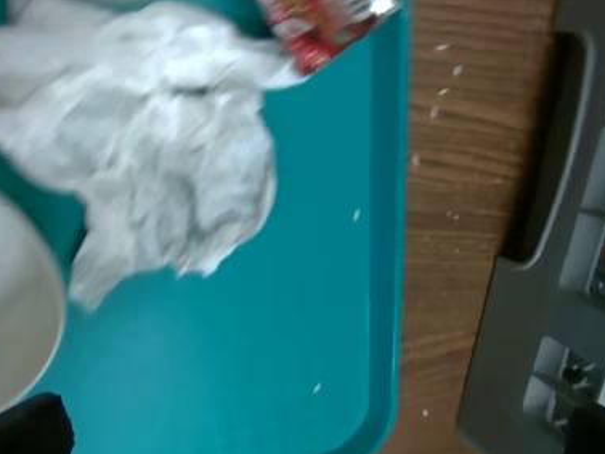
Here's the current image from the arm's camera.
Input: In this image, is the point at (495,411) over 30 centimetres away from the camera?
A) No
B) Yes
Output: B
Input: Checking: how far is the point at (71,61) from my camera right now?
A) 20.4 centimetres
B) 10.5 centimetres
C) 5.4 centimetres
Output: A
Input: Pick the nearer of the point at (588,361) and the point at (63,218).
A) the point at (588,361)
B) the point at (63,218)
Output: B
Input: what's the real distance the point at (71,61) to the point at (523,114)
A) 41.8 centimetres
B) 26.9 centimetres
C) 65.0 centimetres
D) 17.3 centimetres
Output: B
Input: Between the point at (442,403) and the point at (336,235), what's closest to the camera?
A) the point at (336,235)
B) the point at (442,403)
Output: A
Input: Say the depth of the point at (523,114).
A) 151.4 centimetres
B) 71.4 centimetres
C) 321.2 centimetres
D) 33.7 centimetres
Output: D
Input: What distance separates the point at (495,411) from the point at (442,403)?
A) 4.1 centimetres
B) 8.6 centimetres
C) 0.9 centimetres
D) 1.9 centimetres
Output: A
